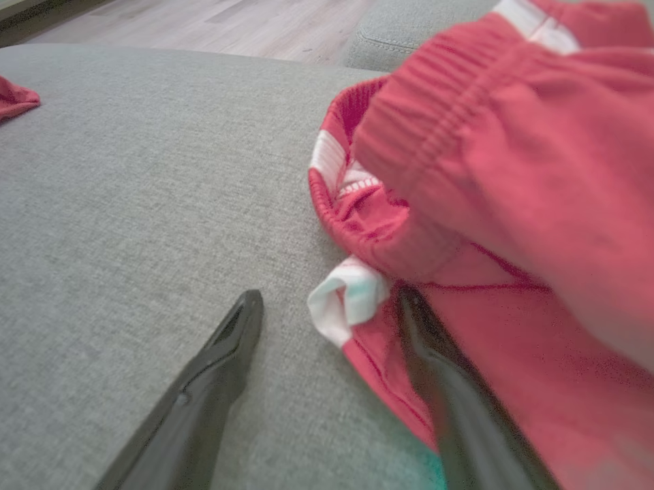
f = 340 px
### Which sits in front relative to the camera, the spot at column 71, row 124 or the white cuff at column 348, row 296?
The white cuff at column 348, row 296.

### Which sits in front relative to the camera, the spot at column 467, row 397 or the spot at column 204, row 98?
The spot at column 467, row 397.

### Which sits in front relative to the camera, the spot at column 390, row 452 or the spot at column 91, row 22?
The spot at column 390, row 452.

